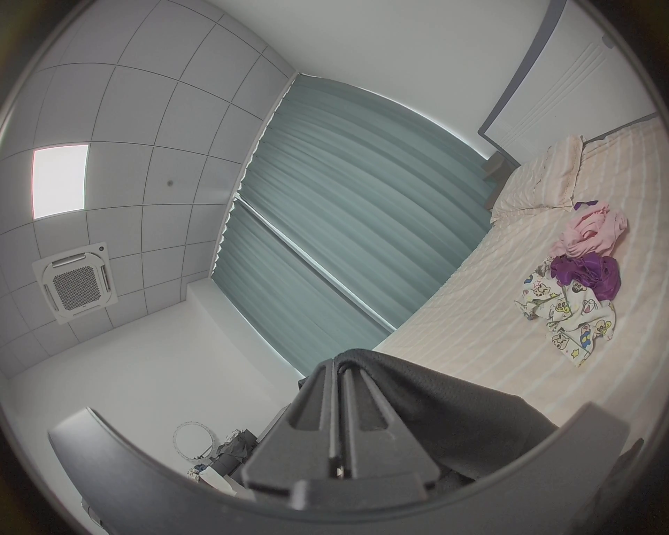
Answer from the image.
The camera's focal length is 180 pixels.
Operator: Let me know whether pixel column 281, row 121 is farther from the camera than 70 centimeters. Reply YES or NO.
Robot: YES
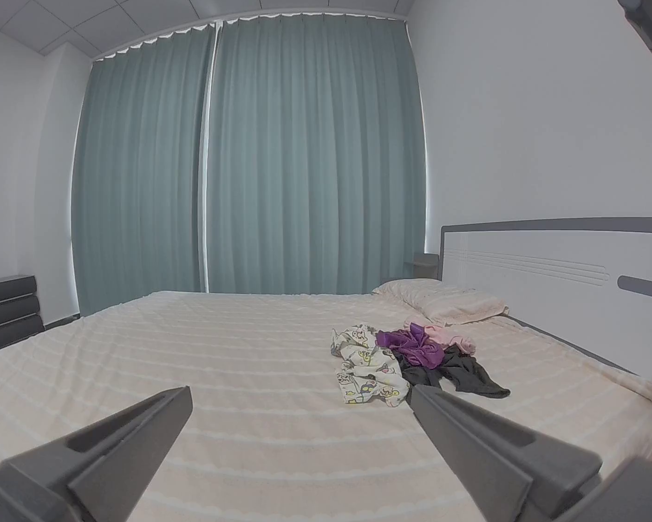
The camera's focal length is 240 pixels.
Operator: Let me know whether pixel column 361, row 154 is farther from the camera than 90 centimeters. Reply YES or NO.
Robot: YES
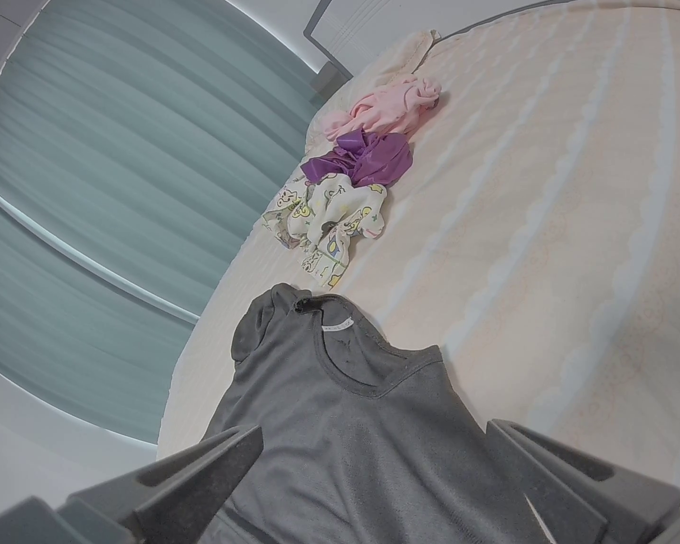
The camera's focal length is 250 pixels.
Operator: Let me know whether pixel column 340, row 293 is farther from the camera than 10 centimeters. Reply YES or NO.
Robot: YES
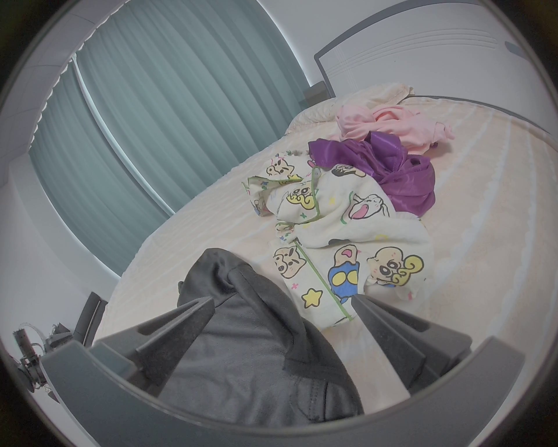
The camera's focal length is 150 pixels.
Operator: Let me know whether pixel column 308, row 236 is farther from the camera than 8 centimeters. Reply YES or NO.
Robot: YES
